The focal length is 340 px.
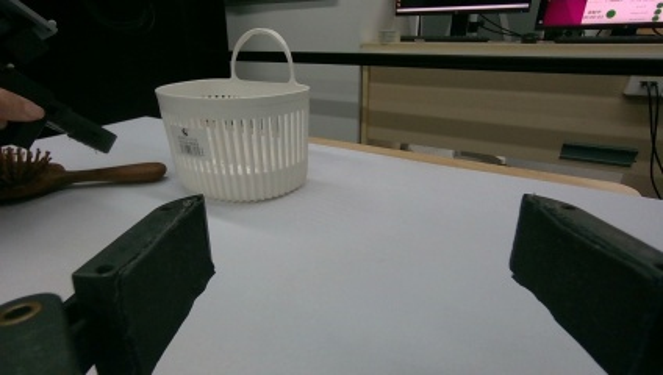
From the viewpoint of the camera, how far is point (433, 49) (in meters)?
1.242

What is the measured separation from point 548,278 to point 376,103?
148.9 cm

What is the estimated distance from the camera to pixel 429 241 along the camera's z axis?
0.266 metres

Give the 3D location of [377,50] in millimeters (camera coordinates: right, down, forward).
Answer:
(189, -549, 1363)

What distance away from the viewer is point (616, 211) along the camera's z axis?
308mm

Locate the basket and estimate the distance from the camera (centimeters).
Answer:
(235, 141), 30.0 centimeters

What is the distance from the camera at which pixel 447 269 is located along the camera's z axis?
233 millimetres

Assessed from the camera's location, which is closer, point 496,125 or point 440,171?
point 440,171

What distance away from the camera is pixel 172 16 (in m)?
1.413

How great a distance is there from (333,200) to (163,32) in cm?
150.8

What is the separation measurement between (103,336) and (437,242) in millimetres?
239

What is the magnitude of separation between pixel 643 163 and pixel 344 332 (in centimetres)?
144.9

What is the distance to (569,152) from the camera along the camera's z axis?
1.244m

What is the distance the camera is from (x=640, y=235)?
0.889ft

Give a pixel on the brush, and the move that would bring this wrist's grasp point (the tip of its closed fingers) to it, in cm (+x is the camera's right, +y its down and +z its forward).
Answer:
[86, 172], offset (-27.1, -2.2, 25.1)

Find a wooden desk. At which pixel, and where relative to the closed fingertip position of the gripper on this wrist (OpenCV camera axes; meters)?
(507, 94), offset (0.648, -0.351, 1.143)

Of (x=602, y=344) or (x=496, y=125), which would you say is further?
(x=496, y=125)

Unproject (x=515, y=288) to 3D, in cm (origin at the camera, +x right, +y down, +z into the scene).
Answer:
(11.8, 6.4, 21.5)

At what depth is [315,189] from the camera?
357 millimetres

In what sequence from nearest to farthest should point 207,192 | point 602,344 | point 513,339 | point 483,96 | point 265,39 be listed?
point 602,344, point 513,339, point 207,192, point 483,96, point 265,39
